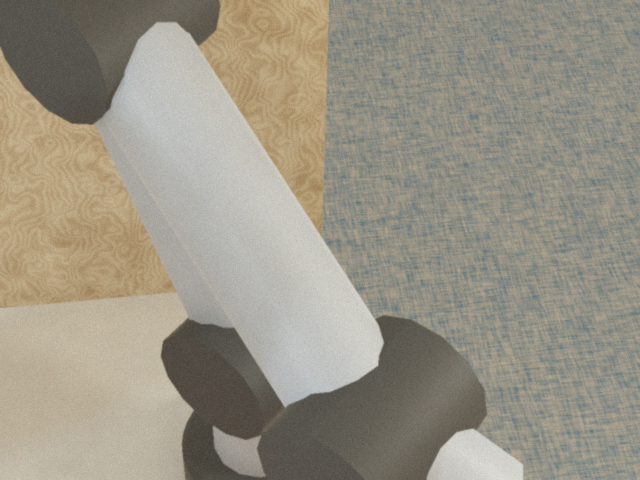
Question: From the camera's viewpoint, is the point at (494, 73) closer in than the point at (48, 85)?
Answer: No.

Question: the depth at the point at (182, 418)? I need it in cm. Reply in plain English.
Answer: The camera sees the point at (182, 418) at a depth of 85.4 centimetres.

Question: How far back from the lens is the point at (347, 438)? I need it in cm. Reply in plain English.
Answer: From the viewpoint of this photo, the point at (347, 438) is 54.8 centimetres away.

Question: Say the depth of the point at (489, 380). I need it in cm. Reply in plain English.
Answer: The range from the camera to the point at (489, 380) is 187.7 centimetres.

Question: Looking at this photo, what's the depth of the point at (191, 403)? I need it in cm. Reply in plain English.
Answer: The distance from the camera to the point at (191, 403) comes out to 73.4 centimetres.

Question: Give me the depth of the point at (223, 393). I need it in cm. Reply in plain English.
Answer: From the look of it, the point at (223, 393) is 70.0 centimetres from the camera.

